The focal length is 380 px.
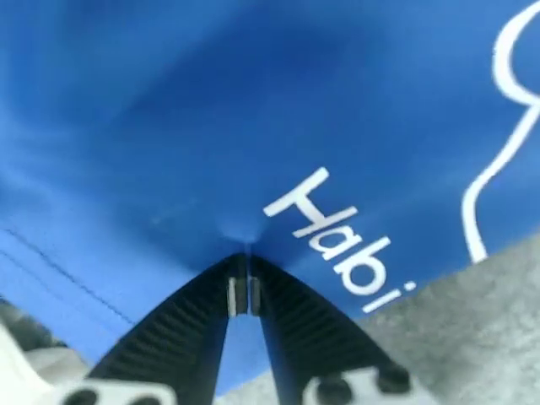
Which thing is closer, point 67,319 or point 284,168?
point 284,168

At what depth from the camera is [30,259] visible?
118mm

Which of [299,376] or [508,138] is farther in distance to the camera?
[508,138]

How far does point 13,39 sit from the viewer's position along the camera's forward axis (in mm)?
90

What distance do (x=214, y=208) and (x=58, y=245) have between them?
0.049 metres

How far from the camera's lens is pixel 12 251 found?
0.380ft

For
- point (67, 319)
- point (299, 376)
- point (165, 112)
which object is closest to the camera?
point (299, 376)

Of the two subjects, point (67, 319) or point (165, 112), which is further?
point (67, 319)

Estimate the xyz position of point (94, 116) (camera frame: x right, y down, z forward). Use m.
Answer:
(-0.045, -0.023, 0.100)

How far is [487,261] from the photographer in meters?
0.134

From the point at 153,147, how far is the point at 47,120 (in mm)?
27

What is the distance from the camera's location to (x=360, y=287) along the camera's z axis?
0.433ft

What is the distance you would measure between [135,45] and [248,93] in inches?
1.15

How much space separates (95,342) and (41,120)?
81mm

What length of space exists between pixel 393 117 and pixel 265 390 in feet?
0.389

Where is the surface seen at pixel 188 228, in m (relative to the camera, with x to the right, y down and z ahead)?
(-0.025, 0.008, 0.117)

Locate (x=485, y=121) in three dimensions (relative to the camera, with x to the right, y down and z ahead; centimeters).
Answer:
(6.0, -2.3, 10.6)

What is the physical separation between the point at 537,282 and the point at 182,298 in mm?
127

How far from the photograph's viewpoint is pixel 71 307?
0.422ft

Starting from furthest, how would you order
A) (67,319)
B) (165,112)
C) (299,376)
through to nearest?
(67,319)
(165,112)
(299,376)

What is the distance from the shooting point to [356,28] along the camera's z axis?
9.3cm

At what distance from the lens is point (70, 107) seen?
0.322ft

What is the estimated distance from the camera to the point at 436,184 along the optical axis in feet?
0.376
